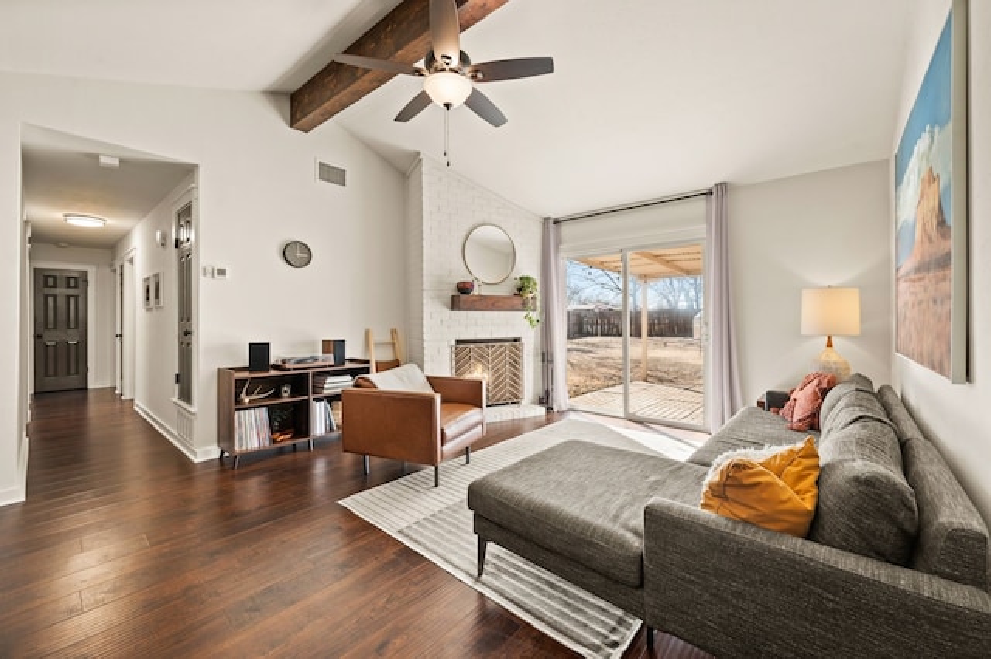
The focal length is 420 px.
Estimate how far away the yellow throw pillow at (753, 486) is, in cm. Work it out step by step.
Edge pixels: (702, 486), (818, 486)
Actual span: about 33.2 cm
Apparent span = 818 - 702 = 116 px
Depth = focal length * actual span / apparent span = 420 * 33.2 / 116 = 120.2 cm
